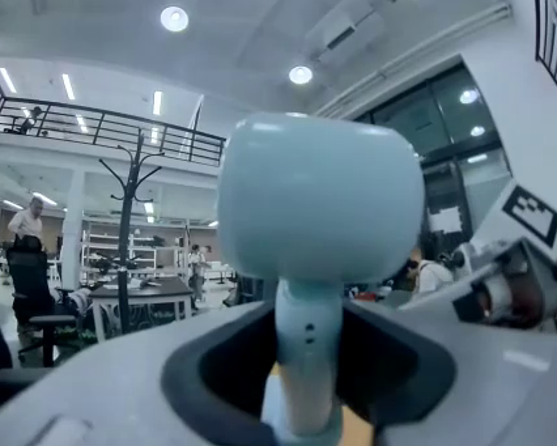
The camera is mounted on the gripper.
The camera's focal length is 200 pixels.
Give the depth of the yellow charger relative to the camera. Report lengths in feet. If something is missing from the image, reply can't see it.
can't see it
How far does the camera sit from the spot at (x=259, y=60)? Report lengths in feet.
11.3
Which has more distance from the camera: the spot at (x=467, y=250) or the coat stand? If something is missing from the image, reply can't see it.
coat stand
